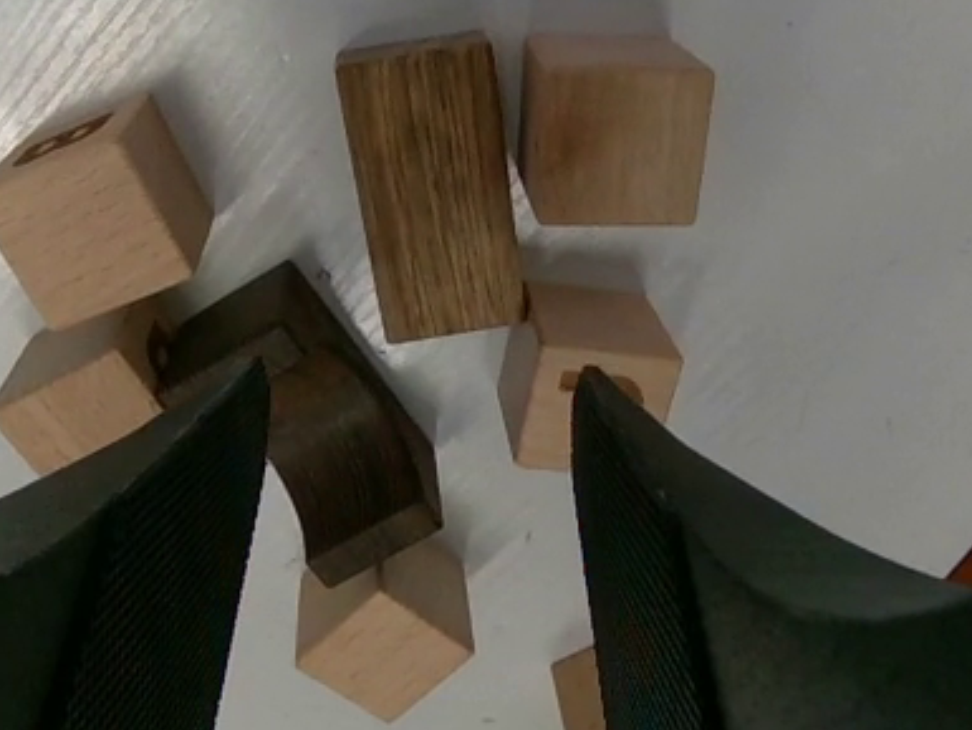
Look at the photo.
Turned a quarter turn counterclockwise, would the plain tan cube at pixel (387, 635) sit above the light brown block at pixel (94, 210) in the picture?
yes
Looking at this photo, which side of the dark brown block at pixel (352, 458) holds the light brown block at pixel (94, 210), right or left?
left
